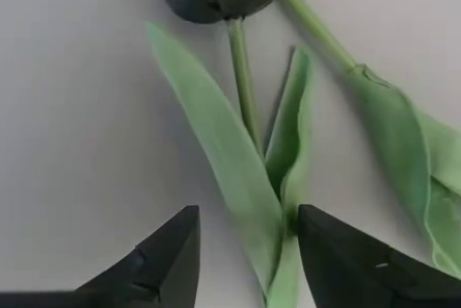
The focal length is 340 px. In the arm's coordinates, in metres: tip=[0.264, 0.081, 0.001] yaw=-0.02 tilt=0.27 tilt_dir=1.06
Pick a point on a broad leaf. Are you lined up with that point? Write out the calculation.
Broad leaf: at (411, 148)
Where the gripper would land: (247, 217)
Error right in the picture ≈ 0.053 m
Error up in the picture ≈ 0.022 m
Picture right, in the arm's axes = (cos(yaw), sin(yaw)) = (cos(-0.02), sin(-0.02)) = (1.000, -0.020)
Picture up, in the arm's axes = (-sin(yaw), cos(yaw)) = (0.020, 1.000)
Move = error right · picture right + error up · picture up = 0.053 · (1.000, -0.020) + 0.022 · (0.020, 1.000) = (0.053, 0.021) m
Target = tip + move = (0.264, 0.081) + (0.053, 0.021) = (0.317, 0.102) m
Distance to move = √(0.053² + 0.021²) = 0.057 m
Lined up (within 0.02 m)? 0.057 ≥ 0.02, so no
